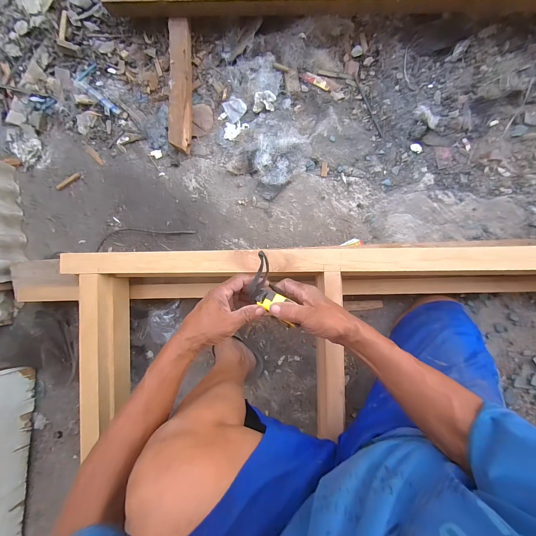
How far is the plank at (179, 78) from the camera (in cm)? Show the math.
Edge pixels: (180, 17), (179, 149)
True size ≈ 35.6 cm
Size in pixels = √((180 − 179)² + (149 − 17)²) = 132 px
Focal length ≈ 260 px
Depth = focal length × true size ÷ size in pixels = 260 × 35.6 ÷ 132 = 70.1 cm
